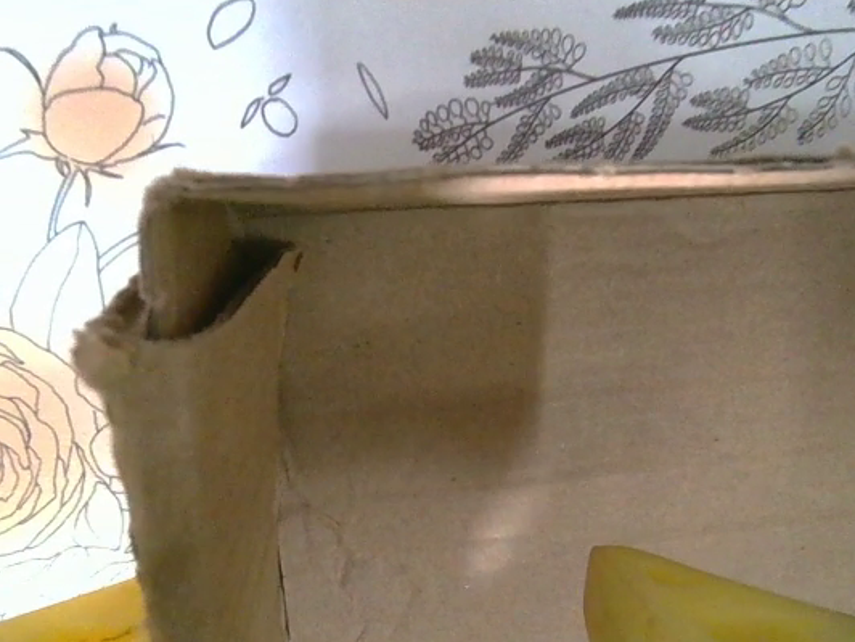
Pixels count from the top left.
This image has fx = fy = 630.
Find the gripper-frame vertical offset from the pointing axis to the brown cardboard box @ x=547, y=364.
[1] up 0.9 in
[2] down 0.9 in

1

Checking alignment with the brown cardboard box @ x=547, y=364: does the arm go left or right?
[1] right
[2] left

1

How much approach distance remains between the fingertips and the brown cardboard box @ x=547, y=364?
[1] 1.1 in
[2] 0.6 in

1

